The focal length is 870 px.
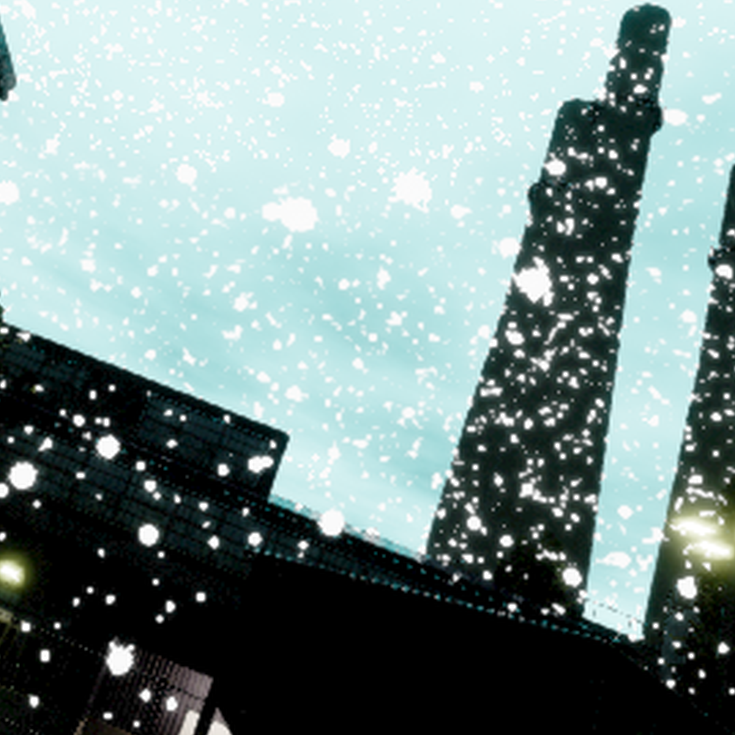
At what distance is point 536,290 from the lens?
3.94 m

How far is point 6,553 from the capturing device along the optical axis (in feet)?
71.2

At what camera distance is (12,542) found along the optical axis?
2179cm

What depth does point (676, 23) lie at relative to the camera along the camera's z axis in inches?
396

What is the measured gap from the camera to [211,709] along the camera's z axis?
7.09 meters

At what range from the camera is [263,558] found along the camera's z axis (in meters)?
7.42

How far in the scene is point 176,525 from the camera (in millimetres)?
22911

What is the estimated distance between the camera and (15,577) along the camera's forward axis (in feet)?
70.3
